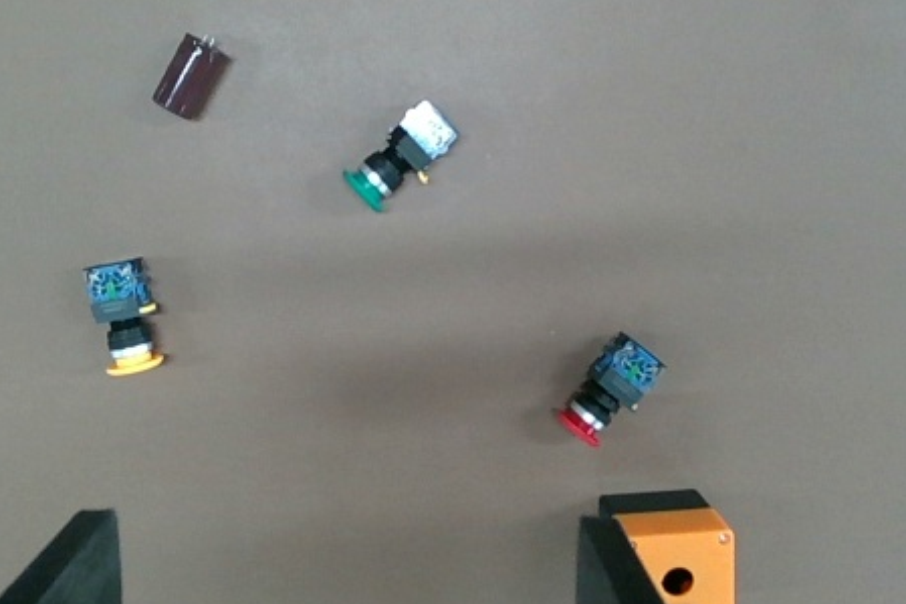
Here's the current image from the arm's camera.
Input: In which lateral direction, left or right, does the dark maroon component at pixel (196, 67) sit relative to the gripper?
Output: left
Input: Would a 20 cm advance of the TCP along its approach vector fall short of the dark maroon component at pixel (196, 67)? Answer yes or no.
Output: yes
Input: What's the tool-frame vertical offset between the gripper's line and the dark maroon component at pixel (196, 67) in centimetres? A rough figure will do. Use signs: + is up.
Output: 14
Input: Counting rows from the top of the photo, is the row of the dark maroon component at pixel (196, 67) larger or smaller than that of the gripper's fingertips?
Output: smaller
